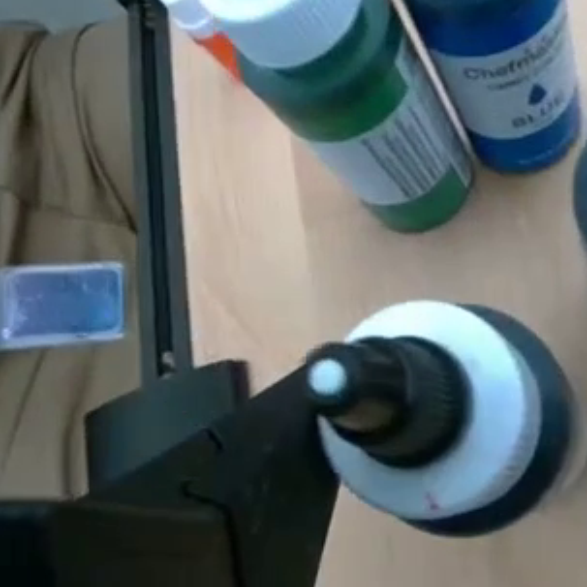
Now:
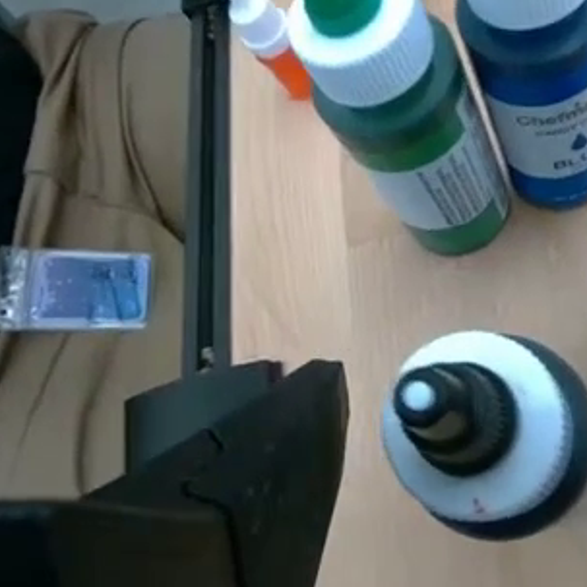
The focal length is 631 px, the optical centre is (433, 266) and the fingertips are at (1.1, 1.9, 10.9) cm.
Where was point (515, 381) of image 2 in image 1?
[466, 354]
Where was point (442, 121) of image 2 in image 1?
[381, 77]
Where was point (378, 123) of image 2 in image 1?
[310, 85]
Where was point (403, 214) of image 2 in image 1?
[357, 189]
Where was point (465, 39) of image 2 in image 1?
out of view
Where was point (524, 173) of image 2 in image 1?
[482, 135]
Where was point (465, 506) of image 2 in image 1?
[417, 502]
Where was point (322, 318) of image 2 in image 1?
[283, 312]
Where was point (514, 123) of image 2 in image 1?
[462, 77]
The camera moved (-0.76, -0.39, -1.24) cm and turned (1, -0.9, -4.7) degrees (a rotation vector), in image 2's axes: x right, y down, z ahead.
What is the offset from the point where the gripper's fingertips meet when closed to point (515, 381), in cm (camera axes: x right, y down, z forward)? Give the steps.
Same point in image 1: (466, 354)
Lens distortion: small
Without the rotation = (466, 354) rotated by (-1, 0.9, 4.7) degrees = (468, 368)
Disparity in x = 468 - 515 = -47 px
Pixels from centre = 468 - 433 = 35 px
Depth = (focal length * move right - pixels from centre * move ahead) / disparity = (631 * (-0.76) - 35 * (-1.24)) / (-47) = (-479.56 - (-43.4)) / (-47) = -436.16 / (-47) = 9.3 cm
Right of the camera = (x - centre x) * depth / focal length = (515 - 433) * 9.3 / 631 = 1.2 cm
Down from the camera = (y - centre y) * depth / focal length = (381 - 266) * 9.3 / 631 = 1.7 cm
From the fingertips = (right, down, depth) - fingertips = (1.2, 1.7, 9.3) - (1.1, 1.9, 10.9) = (0.1, -0.2, -1.6) cm
Between the fingers? yes
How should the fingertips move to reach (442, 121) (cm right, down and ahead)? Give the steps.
Same point in image 1: (381, 77)
Lens distortion: small
Without the rotation = (381, 77) rotated by (-1, 0.9, 4.7) degrees = (406, 86)
Disparity in x = 406 - 442 = -36 px
Pixels from centre = 406 - 433 = -27 px
Depth = (focal length * move right - pixels from centre * move ahead) / disparity = (631 * (-0.76) - (-27) * (-1.24)) / (-36) = (-479.56 - 33.48) / (-36) = -513.04 / (-36) = 14.3 cm
Right of the camera = (x - centre x) * depth / focal length = (442 - 433) * 14.3 / 631 = 0.2 cm
Down from the camera = (y - centre y) * depth / focal length = (121 - 266) * 14.3 / 631 = -3.3 cm
From the fingertips = (right, down, depth) - fingertips = (0.2, -3.3, 14.3) - (1.1, 1.9, 10.9) = (-0.9, -5.2, 3.4) cm
Between the fingers? no
